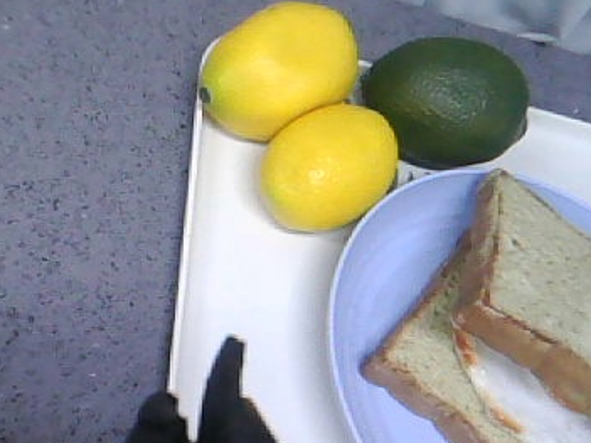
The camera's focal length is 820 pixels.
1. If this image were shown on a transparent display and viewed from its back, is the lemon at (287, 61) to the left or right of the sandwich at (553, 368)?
right
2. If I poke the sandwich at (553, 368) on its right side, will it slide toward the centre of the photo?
yes
